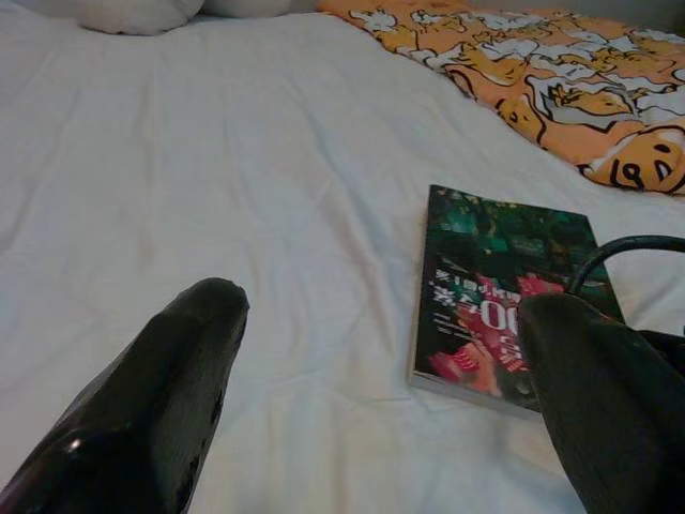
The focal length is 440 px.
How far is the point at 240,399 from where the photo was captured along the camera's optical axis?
0.237 m

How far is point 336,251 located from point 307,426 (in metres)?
0.149

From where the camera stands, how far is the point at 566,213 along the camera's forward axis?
0.387 meters

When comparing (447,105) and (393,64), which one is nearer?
(447,105)

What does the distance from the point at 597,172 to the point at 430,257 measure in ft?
0.882

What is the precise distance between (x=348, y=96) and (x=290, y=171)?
23.6 centimetres

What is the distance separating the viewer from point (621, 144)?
486 mm

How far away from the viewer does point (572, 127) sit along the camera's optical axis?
0.541m

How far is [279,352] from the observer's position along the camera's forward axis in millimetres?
263

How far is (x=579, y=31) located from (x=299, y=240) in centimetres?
107.5

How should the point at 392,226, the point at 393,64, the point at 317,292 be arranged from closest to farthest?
the point at 317,292 < the point at 392,226 < the point at 393,64

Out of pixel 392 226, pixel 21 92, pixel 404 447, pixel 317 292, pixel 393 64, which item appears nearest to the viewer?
pixel 404 447

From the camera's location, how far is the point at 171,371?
0.064 m

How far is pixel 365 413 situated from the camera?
0.238m

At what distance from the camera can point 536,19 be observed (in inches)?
45.26

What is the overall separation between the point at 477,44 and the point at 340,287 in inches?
30.44

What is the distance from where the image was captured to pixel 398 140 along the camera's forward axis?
0.517m

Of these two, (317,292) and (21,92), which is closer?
(317,292)

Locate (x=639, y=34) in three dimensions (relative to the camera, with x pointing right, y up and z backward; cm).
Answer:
(72.7, 55.2, -108.3)

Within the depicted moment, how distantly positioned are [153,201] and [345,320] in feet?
0.698

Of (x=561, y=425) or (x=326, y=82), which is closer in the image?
(x=561, y=425)

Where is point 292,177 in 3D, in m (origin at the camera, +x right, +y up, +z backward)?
(-0.052, 0.079, -0.432)

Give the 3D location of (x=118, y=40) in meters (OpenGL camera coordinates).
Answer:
(-0.414, 0.397, -0.796)
